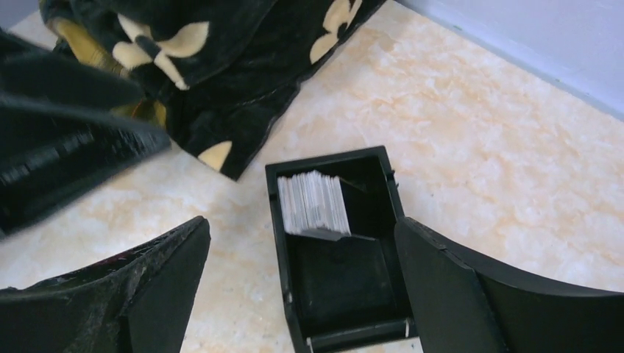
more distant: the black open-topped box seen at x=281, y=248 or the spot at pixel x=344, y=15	The spot at pixel x=344, y=15.
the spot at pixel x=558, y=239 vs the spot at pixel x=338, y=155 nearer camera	The spot at pixel x=338, y=155.
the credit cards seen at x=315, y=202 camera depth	29.5 centimetres.
